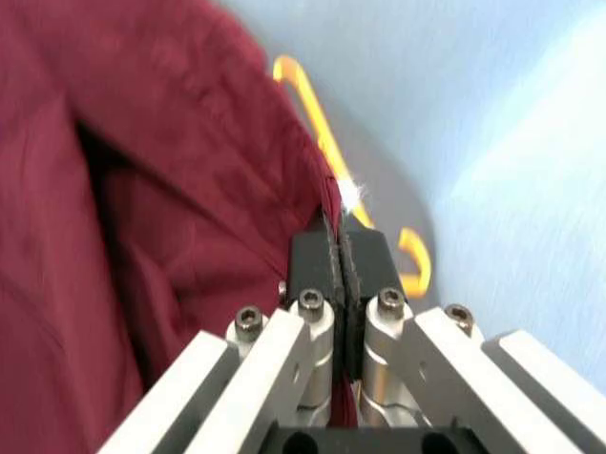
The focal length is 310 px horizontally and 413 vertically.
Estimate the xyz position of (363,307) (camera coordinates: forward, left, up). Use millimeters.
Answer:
(93, -18, -18)

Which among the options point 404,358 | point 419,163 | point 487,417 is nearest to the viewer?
point 487,417

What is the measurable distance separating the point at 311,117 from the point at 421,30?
0.193 metres

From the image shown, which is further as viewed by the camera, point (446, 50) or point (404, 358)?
point (446, 50)

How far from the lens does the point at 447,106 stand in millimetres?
481

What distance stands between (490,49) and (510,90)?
0.173 ft

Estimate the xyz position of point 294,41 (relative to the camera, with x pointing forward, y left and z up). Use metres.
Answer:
(0.506, 0.014, 0.228)

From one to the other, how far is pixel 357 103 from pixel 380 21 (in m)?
0.102

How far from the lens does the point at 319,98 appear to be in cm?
48.9

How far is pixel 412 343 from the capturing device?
0.250 feet

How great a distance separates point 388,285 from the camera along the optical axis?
95 millimetres

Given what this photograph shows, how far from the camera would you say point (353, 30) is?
0.471 meters

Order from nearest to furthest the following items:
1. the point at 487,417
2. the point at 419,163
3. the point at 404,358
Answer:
the point at 487,417 → the point at 404,358 → the point at 419,163

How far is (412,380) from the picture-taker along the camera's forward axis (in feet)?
0.256

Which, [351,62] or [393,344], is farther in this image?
[351,62]

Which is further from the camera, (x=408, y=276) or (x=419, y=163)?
(x=419, y=163)

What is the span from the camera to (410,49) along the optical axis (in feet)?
1.504

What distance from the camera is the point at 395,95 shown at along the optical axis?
0.498m

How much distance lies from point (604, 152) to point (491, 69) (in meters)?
0.175

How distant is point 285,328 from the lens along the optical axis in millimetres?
77

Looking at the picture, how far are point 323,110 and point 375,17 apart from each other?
12.5 cm

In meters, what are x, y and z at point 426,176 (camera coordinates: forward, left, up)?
(0.532, -0.212, 0.065)
